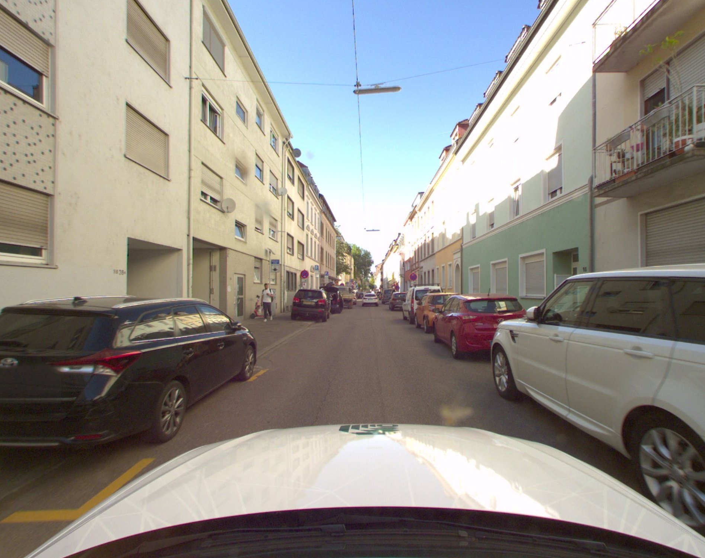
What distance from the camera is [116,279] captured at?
8.76 metres

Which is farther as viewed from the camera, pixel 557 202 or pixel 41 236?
pixel 557 202

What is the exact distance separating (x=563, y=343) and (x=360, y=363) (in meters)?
4.71

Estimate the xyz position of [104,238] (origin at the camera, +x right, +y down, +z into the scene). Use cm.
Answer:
(-559, -89, 838)

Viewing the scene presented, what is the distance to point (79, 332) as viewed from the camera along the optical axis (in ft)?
10.6

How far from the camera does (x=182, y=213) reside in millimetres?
11866

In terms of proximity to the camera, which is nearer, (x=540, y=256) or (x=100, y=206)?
(x=100, y=206)

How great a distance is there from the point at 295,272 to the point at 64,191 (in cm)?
2250

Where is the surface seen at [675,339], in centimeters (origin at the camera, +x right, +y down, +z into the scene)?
(208, 38, 225)

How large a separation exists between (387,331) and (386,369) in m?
6.80

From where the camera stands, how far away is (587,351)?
10.0 feet

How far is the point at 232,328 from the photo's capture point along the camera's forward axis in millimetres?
5868

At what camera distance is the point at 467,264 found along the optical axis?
21.7 meters

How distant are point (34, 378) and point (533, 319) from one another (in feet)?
16.0

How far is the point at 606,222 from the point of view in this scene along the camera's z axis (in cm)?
895

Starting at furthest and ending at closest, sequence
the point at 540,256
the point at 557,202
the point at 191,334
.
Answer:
the point at 540,256, the point at 557,202, the point at 191,334

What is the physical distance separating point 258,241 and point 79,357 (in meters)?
17.1

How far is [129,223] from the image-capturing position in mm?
9239

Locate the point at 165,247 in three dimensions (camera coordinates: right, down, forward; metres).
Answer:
(-5.73, -0.95, 11.36)

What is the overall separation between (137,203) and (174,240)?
190 centimetres

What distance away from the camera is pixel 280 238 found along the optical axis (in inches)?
978

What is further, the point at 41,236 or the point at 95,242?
the point at 95,242

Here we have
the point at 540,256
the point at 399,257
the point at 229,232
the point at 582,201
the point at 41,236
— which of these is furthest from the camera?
the point at 399,257
